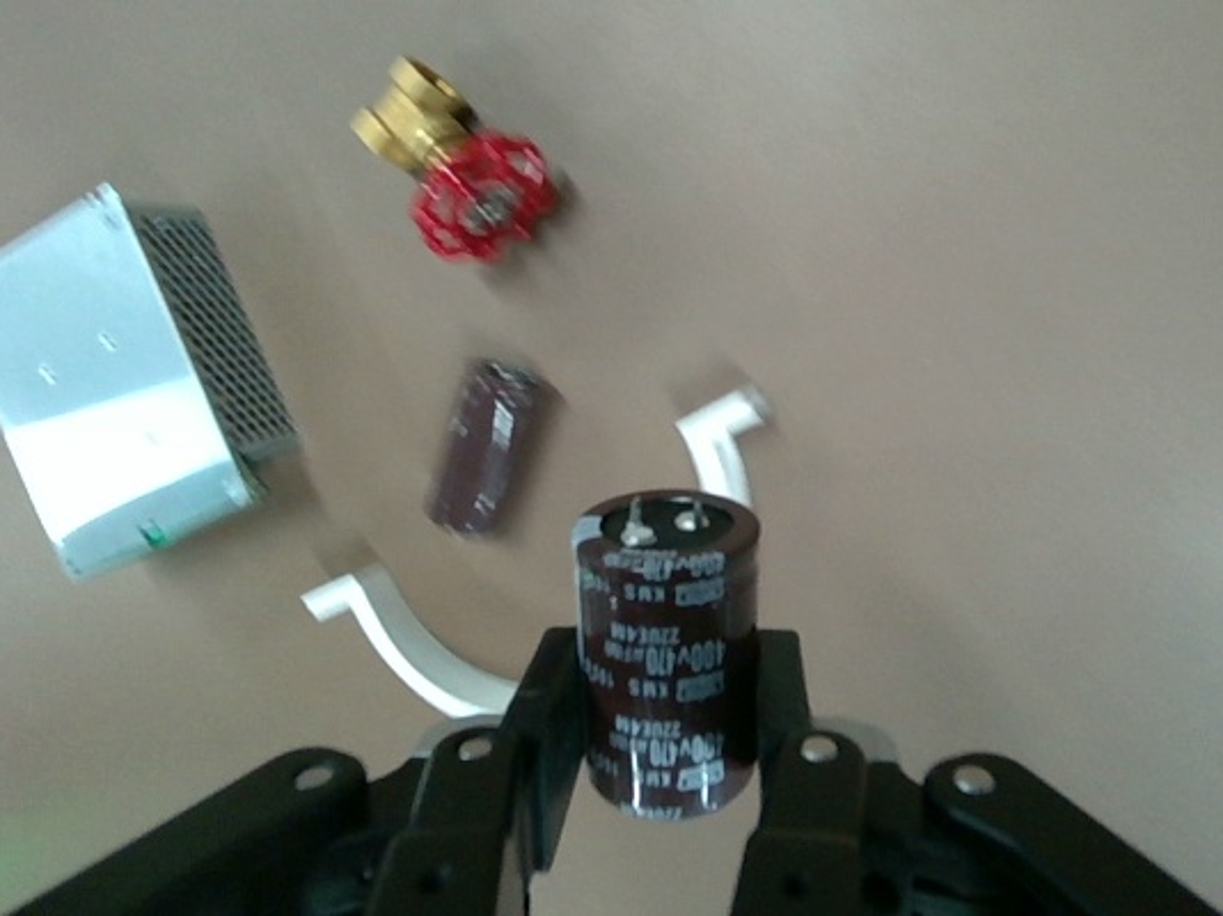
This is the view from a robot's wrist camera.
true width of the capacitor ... 1.1 in
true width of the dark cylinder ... 1.3 in
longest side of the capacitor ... 2.1 in
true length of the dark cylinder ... 2.6 in
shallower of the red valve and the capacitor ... The capacitor
